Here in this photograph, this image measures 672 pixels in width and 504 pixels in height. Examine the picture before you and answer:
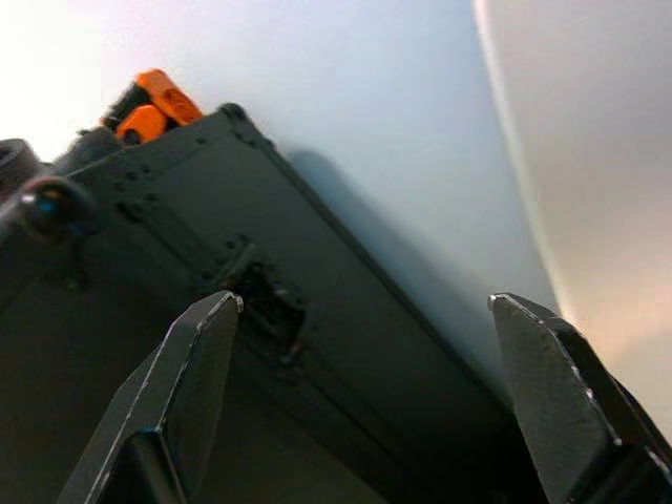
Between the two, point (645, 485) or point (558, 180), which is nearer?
point (645, 485)

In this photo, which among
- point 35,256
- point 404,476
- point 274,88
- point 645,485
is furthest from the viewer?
point 274,88

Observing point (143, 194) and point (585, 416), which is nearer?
point (585, 416)

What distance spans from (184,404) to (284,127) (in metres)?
0.550

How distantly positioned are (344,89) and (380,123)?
0.062m

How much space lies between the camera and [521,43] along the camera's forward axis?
1.201ft

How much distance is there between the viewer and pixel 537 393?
8.8 cm

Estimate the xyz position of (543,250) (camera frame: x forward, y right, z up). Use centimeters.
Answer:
(42.4, 20.2, -0.1)

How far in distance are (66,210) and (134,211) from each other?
50mm

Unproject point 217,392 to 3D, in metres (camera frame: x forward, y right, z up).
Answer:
(0.092, -0.026, -0.031)

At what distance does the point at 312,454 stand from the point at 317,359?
0.076 m

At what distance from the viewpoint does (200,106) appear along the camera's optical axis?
590 mm

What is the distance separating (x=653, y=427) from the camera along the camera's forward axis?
0.221 ft

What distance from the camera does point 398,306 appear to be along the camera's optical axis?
1.907 feet

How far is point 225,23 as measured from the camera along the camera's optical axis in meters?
0.525

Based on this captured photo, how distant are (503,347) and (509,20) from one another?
13.87 inches

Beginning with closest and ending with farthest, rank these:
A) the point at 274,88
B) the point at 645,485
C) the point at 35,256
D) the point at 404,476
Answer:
the point at 645,485 → the point at 35,256 → the point at 404,476 → the point at 274,88

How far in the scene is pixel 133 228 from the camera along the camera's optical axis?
1.011 ft

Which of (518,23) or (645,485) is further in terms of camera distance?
(518,23)

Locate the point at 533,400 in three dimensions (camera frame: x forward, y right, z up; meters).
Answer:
(0.090, 0.041, -0.032)

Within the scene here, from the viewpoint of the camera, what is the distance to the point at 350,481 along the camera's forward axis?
1.189 feet

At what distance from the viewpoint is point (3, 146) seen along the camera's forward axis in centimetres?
48.4
